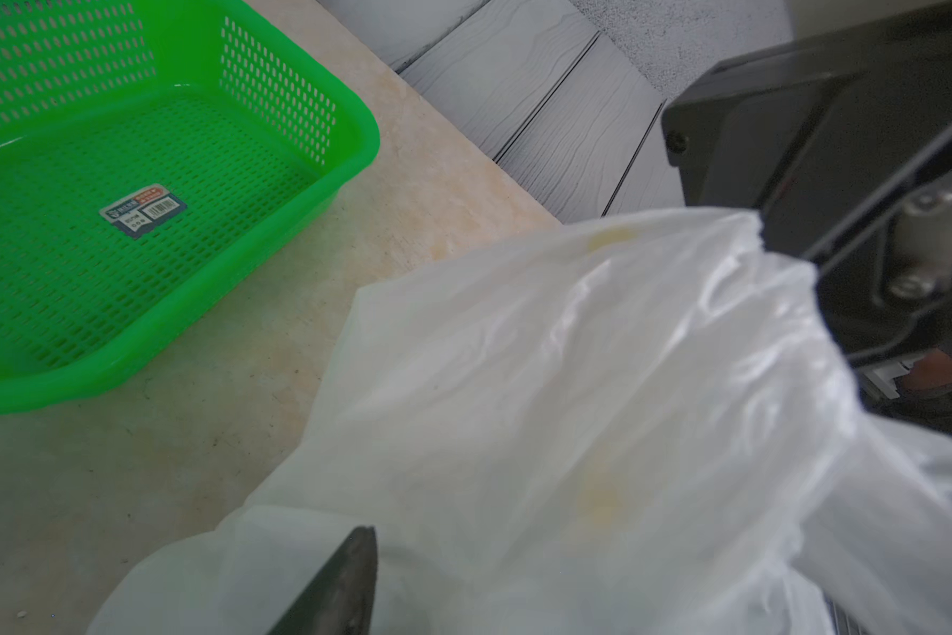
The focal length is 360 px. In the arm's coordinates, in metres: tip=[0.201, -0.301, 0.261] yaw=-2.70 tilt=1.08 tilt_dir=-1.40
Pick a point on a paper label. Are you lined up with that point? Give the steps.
Paper label: at (142, 210)
Where the gripper would land, going straight down: (332, 558)
Gap right in the picture: about -0.212 m
Gap up in the picture: about 0.249 m
Picture right, in the arm's axes = (cos(yaw), sin(yaw)) = (cos(-2.70), sin(-2.70)) = (-0.904, -0.427)
Picture up, in the arm's axes = (-sin(yaw), cos(yaw)) = (0.427, -0.904)
Move = gap right * picture right + gap up * picture up = -0.212 * (-0.904, -0.427) + 0.249 * (0.427, -0.904) = (0.298, -0.135) m
Goal = tip + move = (0.201, -0.301) + (0.298, -0.135) = (0.499, -0.436) m
Distance to move = sqrt(0.298^2 + (-0.135)^2) = 0.327 m
Lined up (within 0.02 m)? 0.327 >= 0.02, so no
